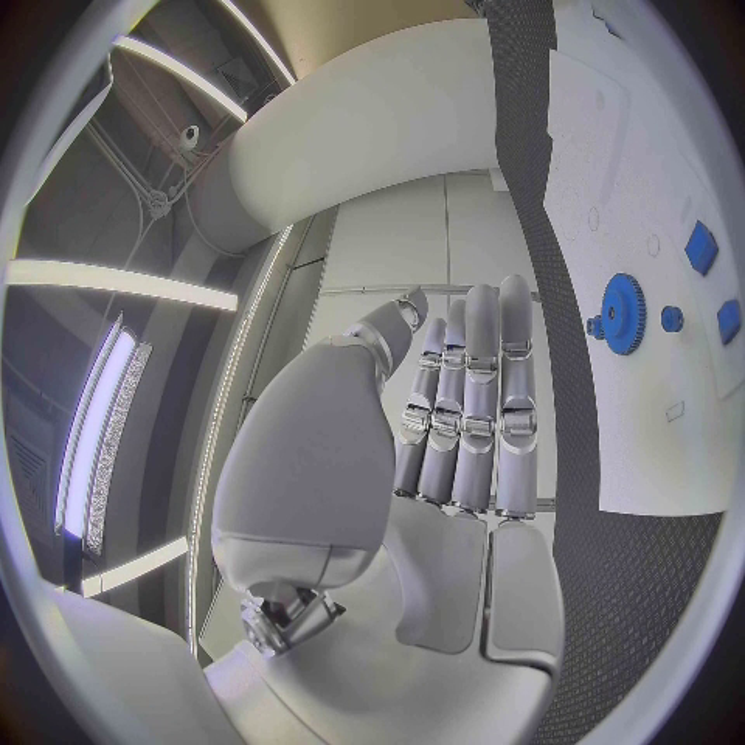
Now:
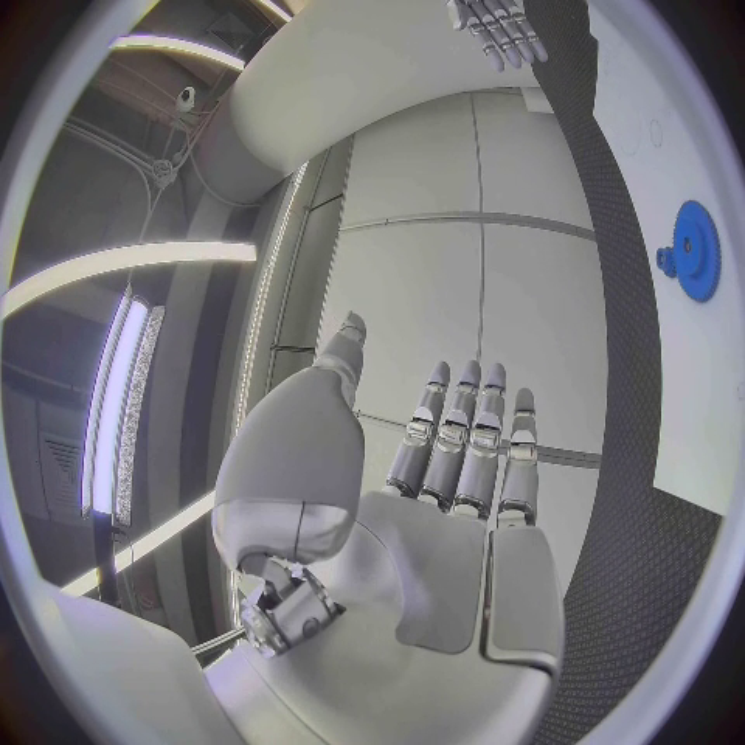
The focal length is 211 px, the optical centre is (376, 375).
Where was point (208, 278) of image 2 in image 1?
[186, 322]
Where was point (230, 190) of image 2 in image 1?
[218, 236]
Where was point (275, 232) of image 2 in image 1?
[257, 285]
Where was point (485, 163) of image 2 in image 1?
[454, 239]
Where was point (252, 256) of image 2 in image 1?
[232, 306]
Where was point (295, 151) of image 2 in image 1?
[284, 210]
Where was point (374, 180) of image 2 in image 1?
[353, 249]
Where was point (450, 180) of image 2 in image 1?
[422, 254]
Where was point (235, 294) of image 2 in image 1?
[212, 340]
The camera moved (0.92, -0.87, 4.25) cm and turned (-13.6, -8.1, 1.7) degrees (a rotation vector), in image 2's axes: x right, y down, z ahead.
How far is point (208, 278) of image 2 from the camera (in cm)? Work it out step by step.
Match in image 1: (186, 322)
Lens distortion: too large to triangulate
Estimated depth ≈ 128.0 cm
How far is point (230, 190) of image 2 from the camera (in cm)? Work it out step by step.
Match in image 1: (218, 236)
Lens distortion: too large to triangulate
Estimated depth ≈ 123.3 cm
